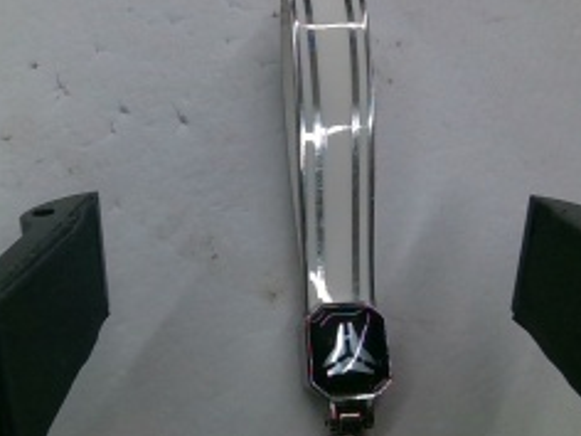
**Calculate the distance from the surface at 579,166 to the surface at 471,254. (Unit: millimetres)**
That's roughly 39 millimetres.

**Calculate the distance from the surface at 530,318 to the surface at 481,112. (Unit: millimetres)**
That's roughly 60 millimetres.

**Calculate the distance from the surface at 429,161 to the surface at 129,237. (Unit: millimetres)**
That's roughly 73 millimetres.

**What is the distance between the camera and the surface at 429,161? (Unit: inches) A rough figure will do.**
Roughly 5 inches from the viewpoint.

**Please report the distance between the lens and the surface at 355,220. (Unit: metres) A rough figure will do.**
Close to 0.11 metres.

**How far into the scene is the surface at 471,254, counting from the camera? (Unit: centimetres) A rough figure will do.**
The depth is 12 centimetres.

